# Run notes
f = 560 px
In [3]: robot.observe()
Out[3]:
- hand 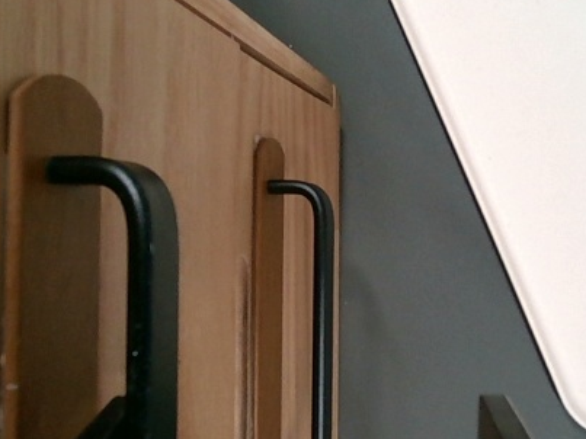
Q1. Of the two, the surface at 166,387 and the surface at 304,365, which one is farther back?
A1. the surface at 304,365

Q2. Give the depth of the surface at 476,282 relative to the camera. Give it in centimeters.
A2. approx. 37.1 centimeters

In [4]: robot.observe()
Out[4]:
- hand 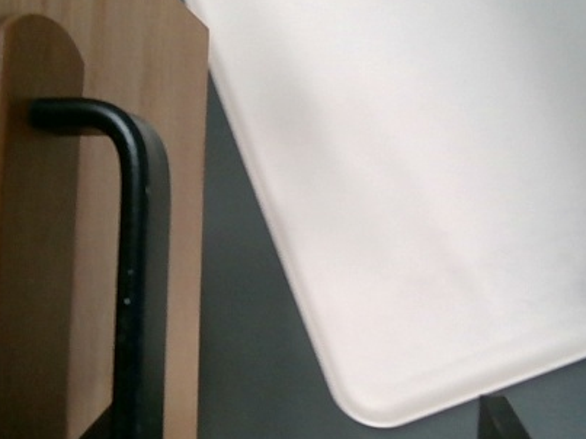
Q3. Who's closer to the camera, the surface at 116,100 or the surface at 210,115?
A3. the surface at 116,100

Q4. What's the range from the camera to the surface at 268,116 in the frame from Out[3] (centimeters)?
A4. approx. 29.3 centimeters

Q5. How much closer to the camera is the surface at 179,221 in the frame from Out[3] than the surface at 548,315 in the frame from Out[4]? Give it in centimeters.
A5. 13.3 centimeters

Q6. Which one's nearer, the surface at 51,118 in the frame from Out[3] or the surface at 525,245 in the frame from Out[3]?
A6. the surface at 51,118 in the frame from Out[3]

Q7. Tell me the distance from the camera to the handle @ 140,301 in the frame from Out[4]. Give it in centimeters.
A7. approx. 13.1 centimeters

